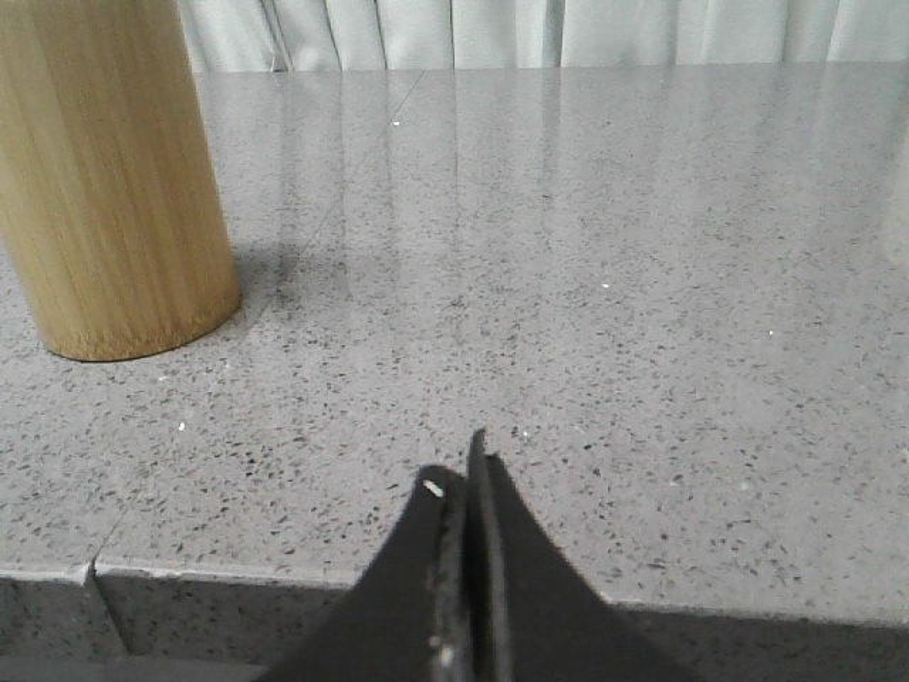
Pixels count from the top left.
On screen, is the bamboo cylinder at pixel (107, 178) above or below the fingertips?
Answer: The bamboo cylinder at pixel (107, 178) appears above the fingertips in the 2D image.
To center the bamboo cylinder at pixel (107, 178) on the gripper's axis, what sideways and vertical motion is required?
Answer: Go 12.0 centimeters to the left and 3.3 centimeters up.
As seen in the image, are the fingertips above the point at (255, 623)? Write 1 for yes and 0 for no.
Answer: 1.
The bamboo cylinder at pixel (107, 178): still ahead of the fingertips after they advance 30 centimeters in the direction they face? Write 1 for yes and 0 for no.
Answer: 0
